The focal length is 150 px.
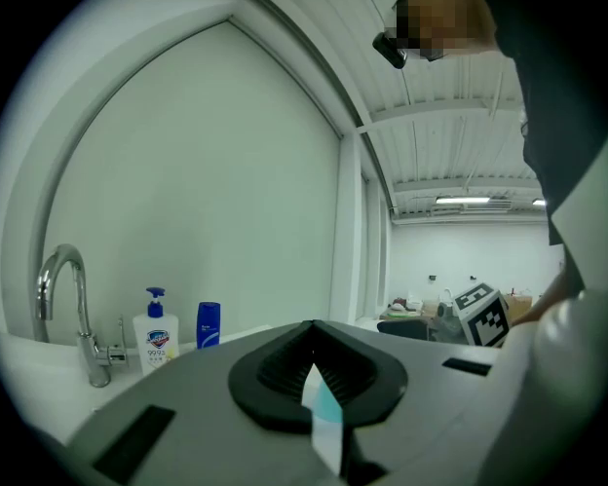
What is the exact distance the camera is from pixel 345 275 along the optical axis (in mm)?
1156

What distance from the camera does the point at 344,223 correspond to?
1.25 meters

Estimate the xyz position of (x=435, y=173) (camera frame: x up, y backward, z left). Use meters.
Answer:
(1.293, -2.008, -2.390)

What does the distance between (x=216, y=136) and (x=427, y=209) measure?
4.73 meters

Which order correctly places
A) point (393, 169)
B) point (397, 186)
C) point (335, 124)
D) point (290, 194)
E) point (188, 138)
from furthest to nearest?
point (397, 186), point (393, 169), point (335, 124), point (290, 194), point (188, 138)

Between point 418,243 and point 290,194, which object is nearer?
point 290,194

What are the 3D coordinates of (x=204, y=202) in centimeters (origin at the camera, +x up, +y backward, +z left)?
(14.2, -45.0, 34.6)

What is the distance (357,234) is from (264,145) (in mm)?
980

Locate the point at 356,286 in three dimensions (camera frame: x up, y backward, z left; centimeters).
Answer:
(-38.3, -120.7, -45.2)

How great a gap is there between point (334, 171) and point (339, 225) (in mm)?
531

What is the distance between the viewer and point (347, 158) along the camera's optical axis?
138.2cm

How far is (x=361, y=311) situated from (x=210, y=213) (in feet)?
6.72

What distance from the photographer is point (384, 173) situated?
216.4 cm

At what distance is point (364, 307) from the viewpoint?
1.89m

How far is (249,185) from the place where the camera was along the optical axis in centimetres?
60.1

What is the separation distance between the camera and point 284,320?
73.5cm

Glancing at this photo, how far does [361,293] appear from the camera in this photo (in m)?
1.81

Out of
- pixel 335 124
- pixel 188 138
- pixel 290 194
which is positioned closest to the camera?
pixel 188 138

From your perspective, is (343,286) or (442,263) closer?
(343,286)

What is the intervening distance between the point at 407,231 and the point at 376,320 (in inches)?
126.17

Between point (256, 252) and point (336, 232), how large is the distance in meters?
0.83

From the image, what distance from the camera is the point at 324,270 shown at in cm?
110.2

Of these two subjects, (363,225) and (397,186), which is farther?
(397,186)
